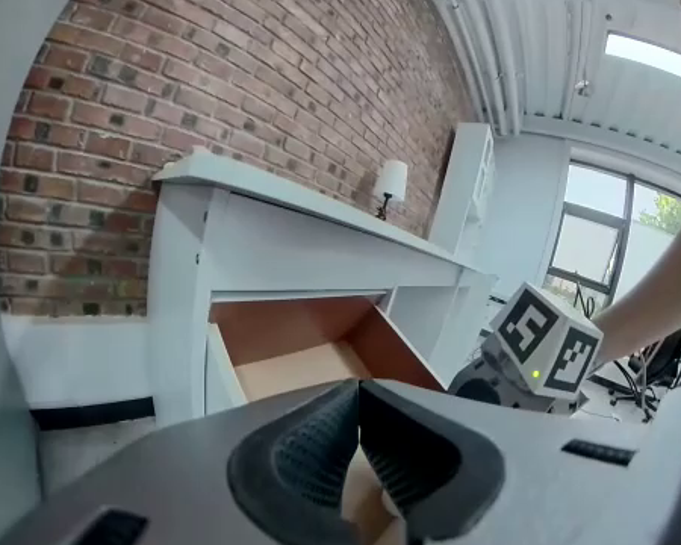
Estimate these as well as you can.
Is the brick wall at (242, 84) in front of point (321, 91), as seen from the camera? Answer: yes
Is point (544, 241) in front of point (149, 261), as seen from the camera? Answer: no
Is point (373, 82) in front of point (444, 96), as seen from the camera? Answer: yes
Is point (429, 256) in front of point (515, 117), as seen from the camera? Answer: yes
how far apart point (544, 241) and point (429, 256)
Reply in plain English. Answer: From point (544, 241) to point (429, 256) it is 269.2 centimeters.
